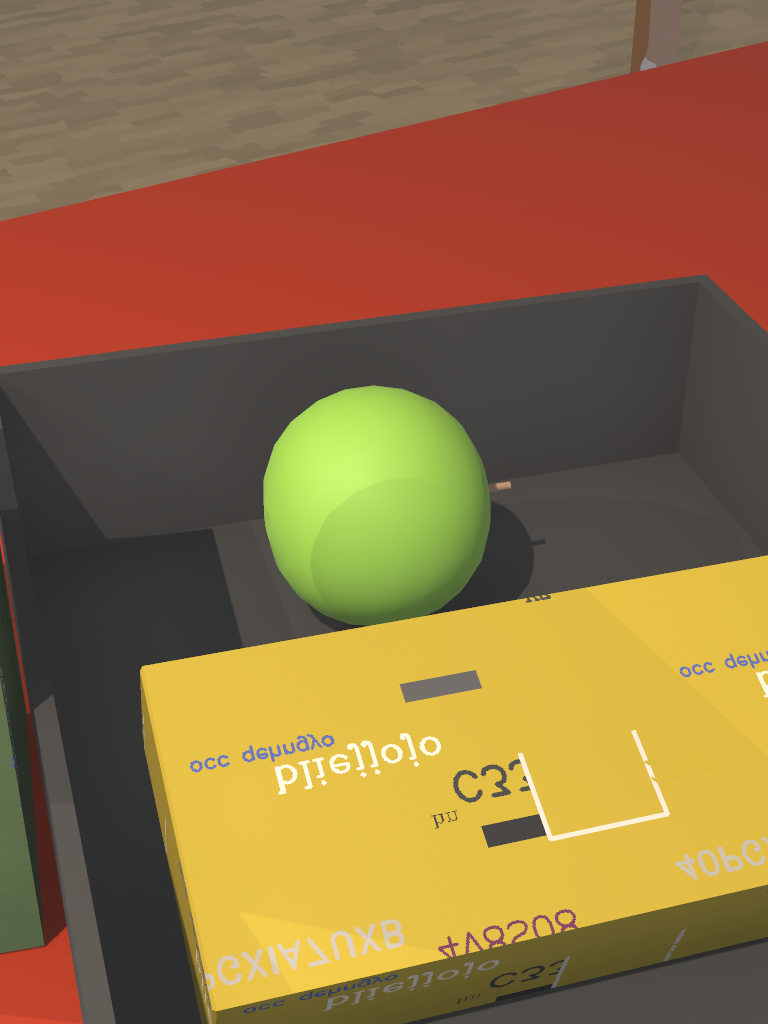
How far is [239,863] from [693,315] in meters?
0.299

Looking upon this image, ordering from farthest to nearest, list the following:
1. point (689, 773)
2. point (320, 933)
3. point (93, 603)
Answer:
point (93, 603) → point (689, 773) → point (320, 933)

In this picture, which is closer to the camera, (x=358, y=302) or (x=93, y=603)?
(x=93, y=603)

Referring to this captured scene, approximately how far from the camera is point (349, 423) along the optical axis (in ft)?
1.621

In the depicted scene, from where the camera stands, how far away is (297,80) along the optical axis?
146.36 inches

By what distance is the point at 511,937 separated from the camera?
14.80 inches

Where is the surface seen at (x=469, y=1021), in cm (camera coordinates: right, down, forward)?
(2.1, 12.6, 40.1)

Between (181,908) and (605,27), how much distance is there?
3926 mm

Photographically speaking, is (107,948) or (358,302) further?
(358,302)

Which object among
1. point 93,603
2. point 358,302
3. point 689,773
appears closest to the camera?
point 689,773

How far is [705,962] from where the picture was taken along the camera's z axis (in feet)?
1.366

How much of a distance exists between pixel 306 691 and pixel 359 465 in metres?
0.097

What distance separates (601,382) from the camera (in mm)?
595

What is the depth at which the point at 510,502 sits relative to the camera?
0.594 metres

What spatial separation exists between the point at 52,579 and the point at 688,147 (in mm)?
496

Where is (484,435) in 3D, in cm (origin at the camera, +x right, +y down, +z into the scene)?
(3.7, -2.8, 59.3)

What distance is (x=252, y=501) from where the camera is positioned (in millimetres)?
580

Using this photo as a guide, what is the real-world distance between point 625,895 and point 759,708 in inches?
2.63

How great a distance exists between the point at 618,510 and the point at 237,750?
23.4cm

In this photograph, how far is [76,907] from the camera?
33.6 cm

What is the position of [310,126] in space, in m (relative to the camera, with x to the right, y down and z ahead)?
(-0.157, -0.825, 3.474)

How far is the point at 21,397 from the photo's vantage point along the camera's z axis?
53.2cm

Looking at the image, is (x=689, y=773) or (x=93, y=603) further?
(x=93, y=603)
